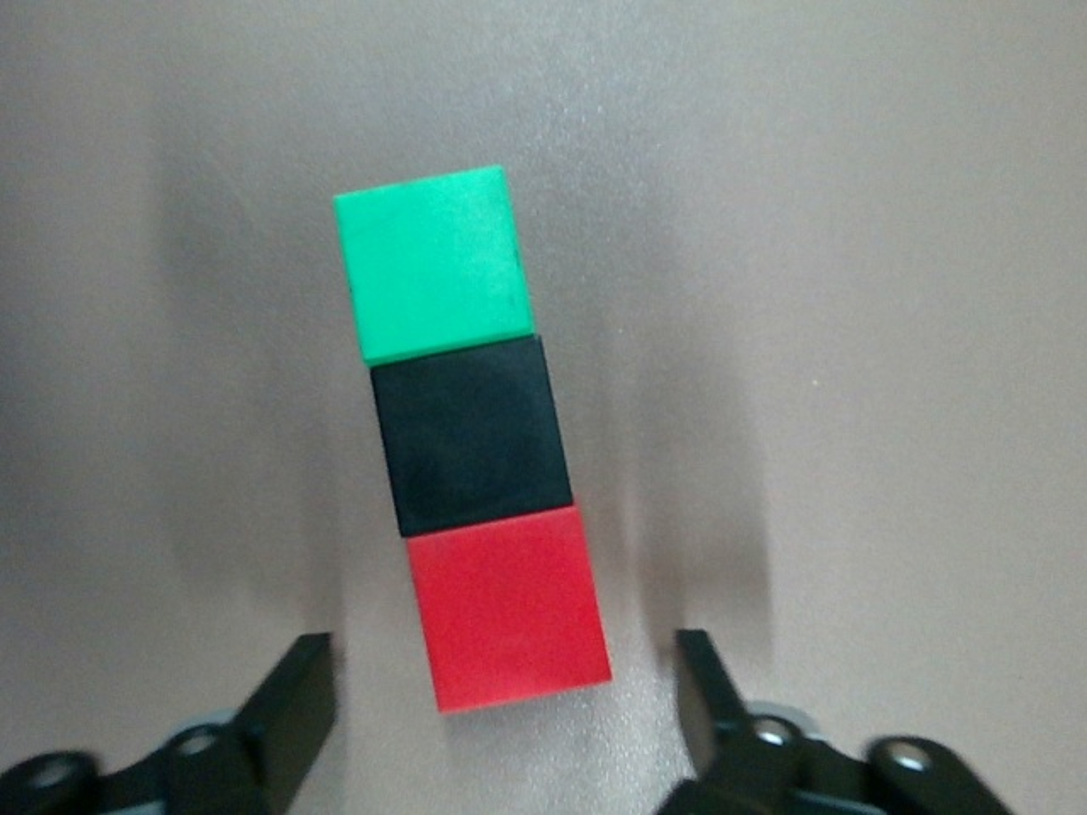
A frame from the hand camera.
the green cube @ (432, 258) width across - 3.4 cm
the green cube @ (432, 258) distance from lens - 13.1 cm
